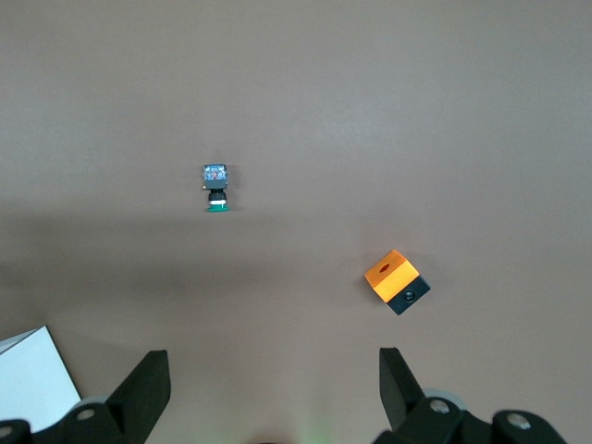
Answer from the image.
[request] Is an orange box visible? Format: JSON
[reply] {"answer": true}
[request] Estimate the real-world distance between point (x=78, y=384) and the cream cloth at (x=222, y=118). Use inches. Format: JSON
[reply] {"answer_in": null}
